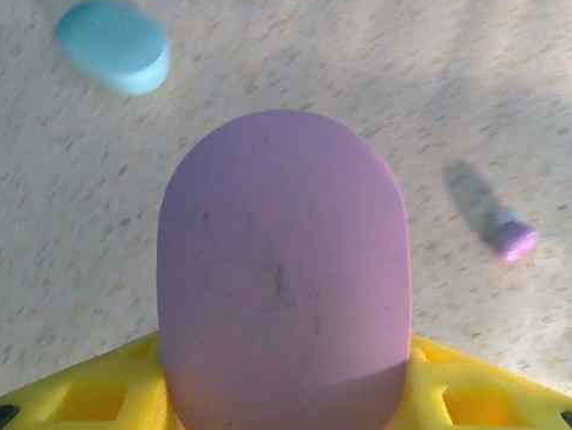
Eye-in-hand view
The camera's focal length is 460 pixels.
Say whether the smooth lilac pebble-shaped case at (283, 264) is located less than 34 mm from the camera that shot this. no
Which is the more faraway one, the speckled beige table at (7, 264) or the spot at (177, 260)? the speckled beige table at (7, 264)
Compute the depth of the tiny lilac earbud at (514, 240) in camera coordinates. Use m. approx. 0.219 m
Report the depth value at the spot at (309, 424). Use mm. approx. 72 mm
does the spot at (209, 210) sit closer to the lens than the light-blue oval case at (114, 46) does yes
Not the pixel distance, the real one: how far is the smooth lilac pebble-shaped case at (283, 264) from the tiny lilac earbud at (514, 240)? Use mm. approx. 185 mm
